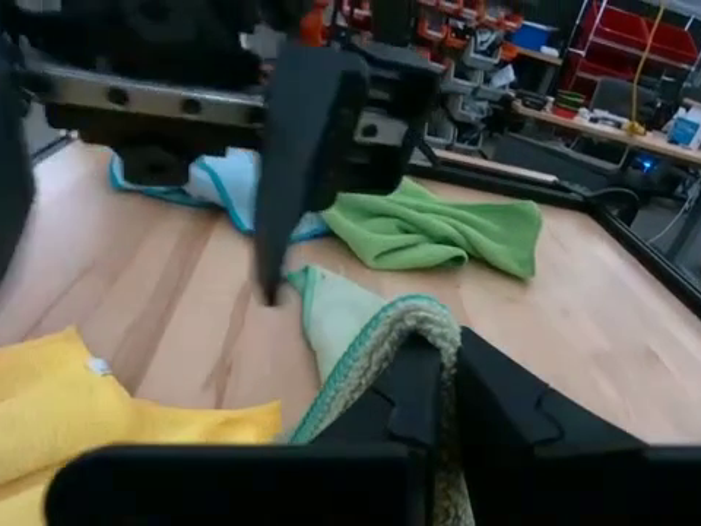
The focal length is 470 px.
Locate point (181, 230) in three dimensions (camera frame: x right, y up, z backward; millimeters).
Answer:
(-151, 30, -445)

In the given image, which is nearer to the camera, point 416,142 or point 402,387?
point 402,387

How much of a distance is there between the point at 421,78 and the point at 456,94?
7.591ft

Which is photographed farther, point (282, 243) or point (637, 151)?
point (637, 151)

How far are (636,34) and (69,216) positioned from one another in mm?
5044

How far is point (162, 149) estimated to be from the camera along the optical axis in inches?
6.67

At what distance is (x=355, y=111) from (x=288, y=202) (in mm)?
47

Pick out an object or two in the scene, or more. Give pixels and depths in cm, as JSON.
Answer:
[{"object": "cloth", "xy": [362, 344], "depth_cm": 10.4}]

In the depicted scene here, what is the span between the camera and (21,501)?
0.192 m

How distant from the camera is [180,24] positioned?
150mm

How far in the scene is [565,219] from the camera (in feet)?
2.303

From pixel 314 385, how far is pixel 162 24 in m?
0.225

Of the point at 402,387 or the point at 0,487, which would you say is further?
the point at 0,487

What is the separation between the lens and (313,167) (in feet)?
0.493

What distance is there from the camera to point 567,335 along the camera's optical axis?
42.3 cm

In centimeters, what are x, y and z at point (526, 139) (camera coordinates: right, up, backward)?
(83.8, 58.7, -218.2)

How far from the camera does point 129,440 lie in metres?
0.241

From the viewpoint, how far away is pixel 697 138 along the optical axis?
244.0 centimetres
